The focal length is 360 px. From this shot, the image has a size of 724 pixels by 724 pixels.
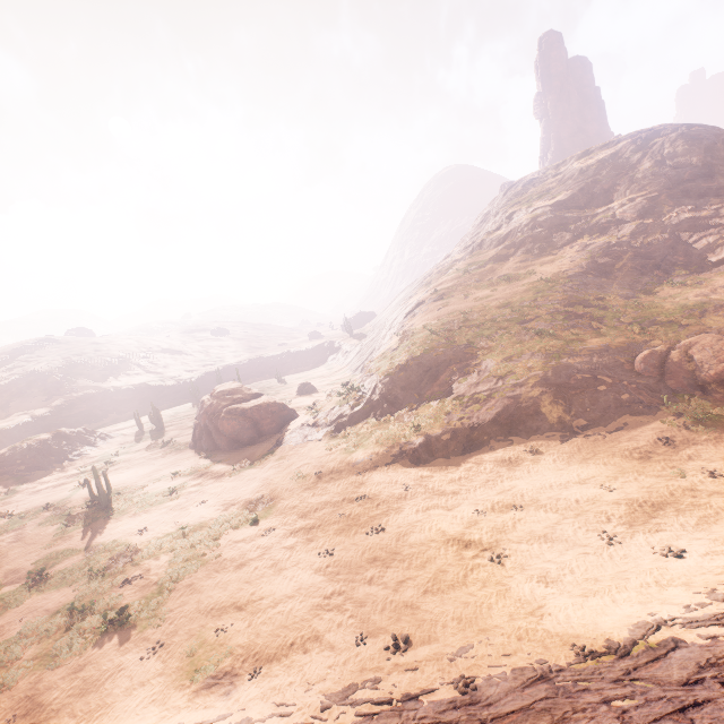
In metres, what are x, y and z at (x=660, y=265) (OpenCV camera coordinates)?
(26.35, -8.55, 32.00)

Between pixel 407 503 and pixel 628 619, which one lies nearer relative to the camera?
pixel 628 619

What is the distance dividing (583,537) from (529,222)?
42.7 metres

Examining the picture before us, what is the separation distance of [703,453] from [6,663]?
27.3 metres

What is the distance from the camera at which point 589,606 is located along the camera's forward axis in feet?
30.7

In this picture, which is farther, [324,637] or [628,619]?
[324,637]

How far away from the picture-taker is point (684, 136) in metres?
42.9

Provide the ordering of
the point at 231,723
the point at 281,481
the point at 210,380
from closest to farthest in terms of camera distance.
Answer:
1. the point at 231,723
2. the point at 281,481
3. the point at 210,380

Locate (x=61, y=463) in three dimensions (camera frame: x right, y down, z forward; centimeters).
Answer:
(-3150, 1062, 3797)

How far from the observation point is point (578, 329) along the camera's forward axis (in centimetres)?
2503

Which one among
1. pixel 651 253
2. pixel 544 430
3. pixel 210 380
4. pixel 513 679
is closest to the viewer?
pixel 513 679

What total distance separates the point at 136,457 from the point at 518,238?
4891 cm

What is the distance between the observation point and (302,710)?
8039 millimetres

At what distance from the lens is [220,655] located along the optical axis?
10727mm

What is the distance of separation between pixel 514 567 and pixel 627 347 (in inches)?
669

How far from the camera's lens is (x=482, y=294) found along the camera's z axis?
35.2 meters

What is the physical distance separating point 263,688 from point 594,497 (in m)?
12.9

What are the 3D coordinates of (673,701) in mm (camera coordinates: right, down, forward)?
(4678, 5102, 5434)

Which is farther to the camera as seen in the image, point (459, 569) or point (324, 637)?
point (459, 569)

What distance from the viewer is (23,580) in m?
17.6

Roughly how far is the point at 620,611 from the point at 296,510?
13214 millimetres

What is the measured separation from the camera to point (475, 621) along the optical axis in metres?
9.91

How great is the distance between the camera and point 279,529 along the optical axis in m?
16.7
